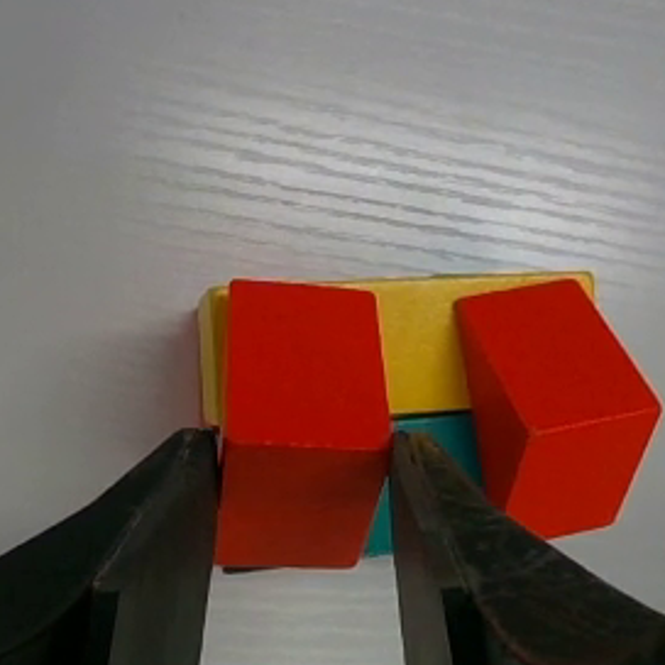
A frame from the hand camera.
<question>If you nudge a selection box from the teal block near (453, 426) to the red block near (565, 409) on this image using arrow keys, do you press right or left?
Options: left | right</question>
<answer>right</answer>
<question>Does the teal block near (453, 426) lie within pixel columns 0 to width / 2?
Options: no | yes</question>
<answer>no</answer>
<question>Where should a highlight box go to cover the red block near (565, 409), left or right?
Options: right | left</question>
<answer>right</answer>
